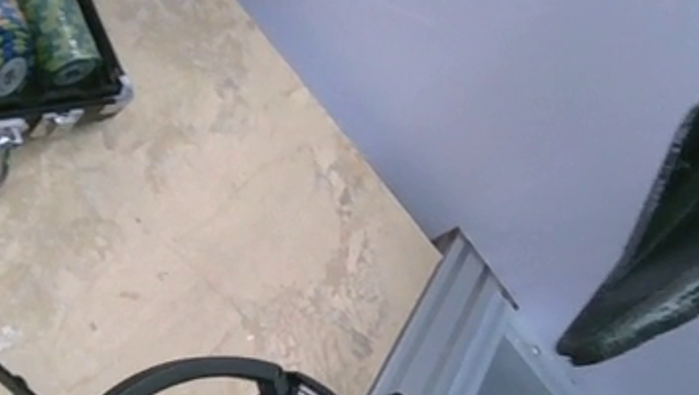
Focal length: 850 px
### If you measured straight from pixel 372,241 to pixel 690,236 with a ruler, what would you get in mm?
550 mm.

### Estimate how far from the lens pixel 297,170 is. [mm]
697 mm.

### For this image, determine the depth of pixel 91,352. [mm]
496 mm.

### How far does the camera sit from pixel 0,216 in mm?
492 mm.

### please estimate depth for pixel 372,241
[mm]
730 mm.

